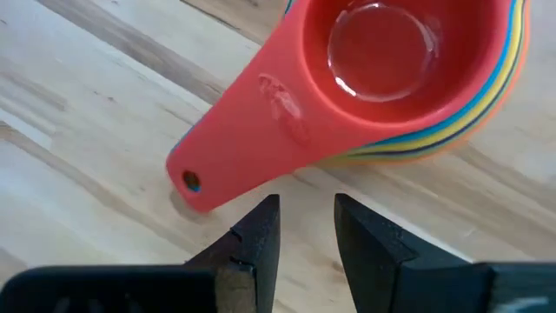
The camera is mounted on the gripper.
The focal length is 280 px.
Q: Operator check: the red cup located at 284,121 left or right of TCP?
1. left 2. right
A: 1
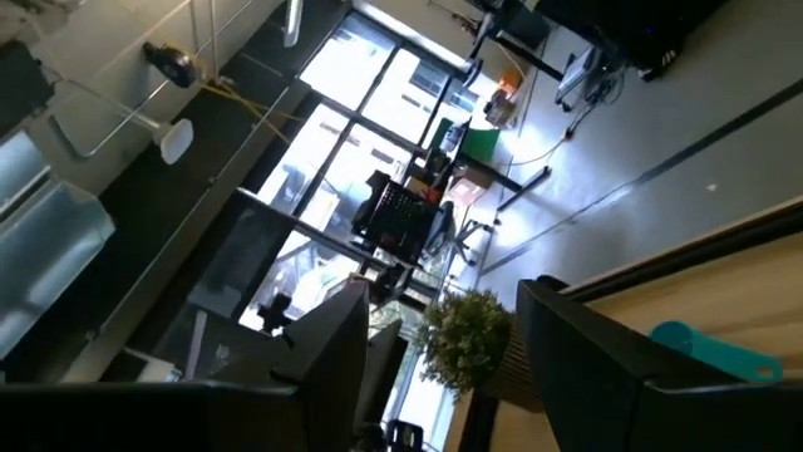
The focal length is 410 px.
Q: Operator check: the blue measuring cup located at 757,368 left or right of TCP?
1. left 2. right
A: 2
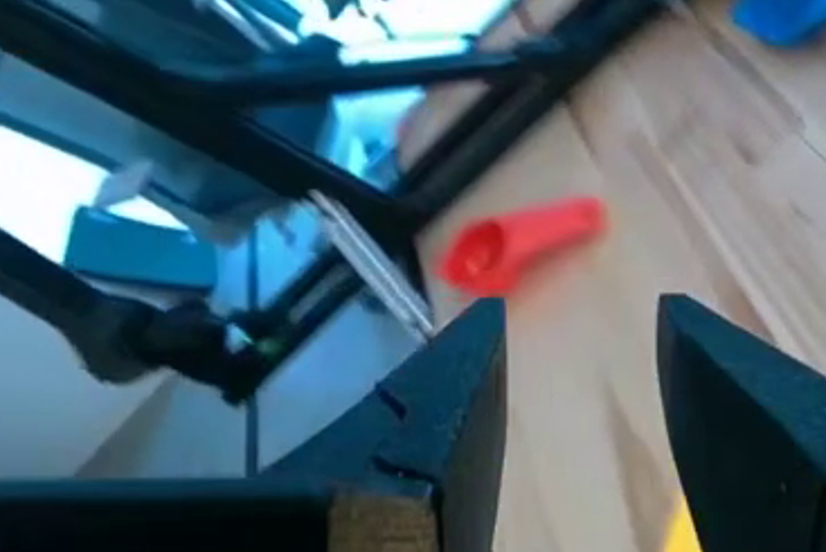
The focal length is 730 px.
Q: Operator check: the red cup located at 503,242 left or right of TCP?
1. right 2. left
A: 2
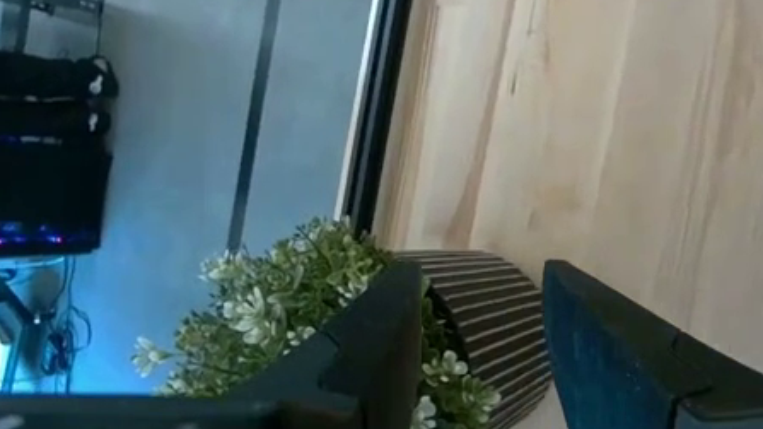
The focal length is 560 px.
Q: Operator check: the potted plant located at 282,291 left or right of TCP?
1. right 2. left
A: 2
